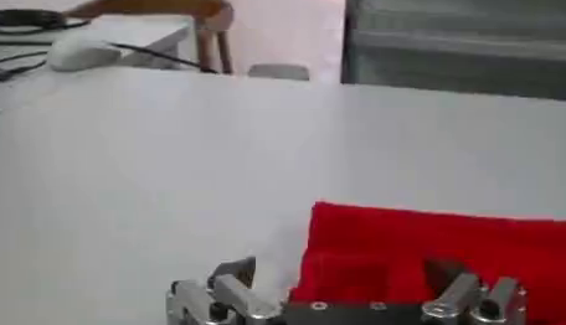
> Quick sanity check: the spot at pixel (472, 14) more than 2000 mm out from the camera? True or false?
false
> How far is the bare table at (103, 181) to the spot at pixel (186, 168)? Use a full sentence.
Taking depth into account, the bare table at (103, 181) and the spot at pixel (186, 168) are 68 mm apart.
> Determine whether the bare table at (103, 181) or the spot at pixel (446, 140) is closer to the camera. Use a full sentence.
Between the bare table at (103, 181) and the spot at pixel (446, 140), the one closer to the camera is the bare table at (103, 181).
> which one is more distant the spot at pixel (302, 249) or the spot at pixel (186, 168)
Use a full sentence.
Between the spot at pixel (302, 249) and the spot at pixel (186, 168), the greater distance from the camera belongs to the spot at pixel (186, 168).
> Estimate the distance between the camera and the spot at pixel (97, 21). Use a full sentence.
The spot at pixel (97, 21) appears at a camera distance of 989 mm.
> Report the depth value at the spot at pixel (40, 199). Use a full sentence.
The spot at pixel (40, 199) sits 334 mm from the camera.
